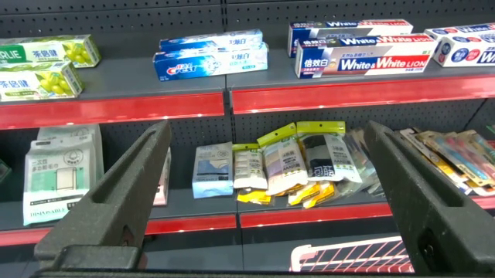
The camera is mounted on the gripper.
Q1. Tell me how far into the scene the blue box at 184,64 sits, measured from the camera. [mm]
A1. 440 mm

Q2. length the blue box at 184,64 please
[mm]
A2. 195 mm

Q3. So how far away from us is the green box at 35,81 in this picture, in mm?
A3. 395 mm

